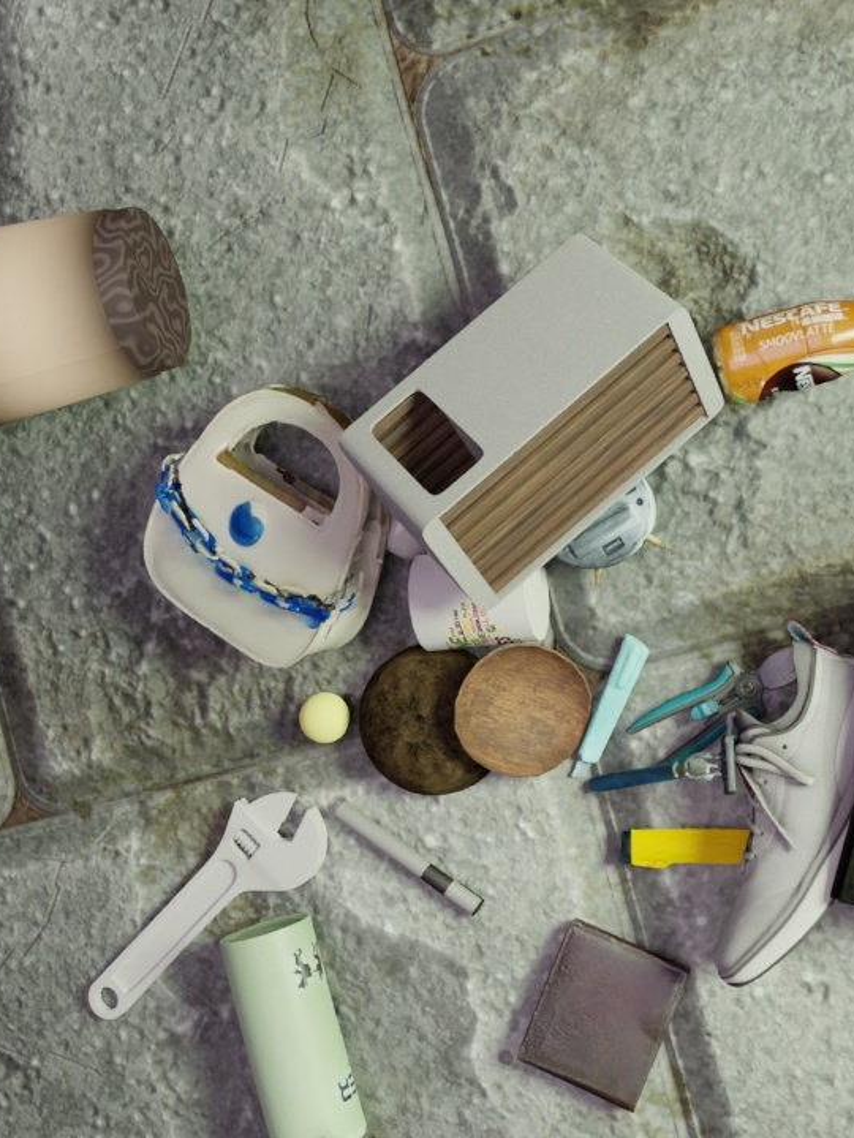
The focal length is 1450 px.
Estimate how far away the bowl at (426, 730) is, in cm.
112.6
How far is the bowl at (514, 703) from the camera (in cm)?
110.0
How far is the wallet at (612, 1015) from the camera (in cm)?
110.8
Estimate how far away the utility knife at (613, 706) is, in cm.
110.6
